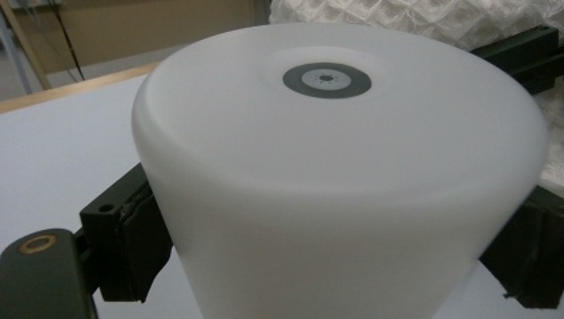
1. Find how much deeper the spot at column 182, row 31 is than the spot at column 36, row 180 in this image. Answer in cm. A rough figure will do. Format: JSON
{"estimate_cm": 132}
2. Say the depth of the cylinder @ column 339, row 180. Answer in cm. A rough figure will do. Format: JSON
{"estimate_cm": 4}
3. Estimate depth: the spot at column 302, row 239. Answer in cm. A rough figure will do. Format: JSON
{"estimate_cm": 4}
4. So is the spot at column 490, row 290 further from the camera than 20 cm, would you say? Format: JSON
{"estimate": false}
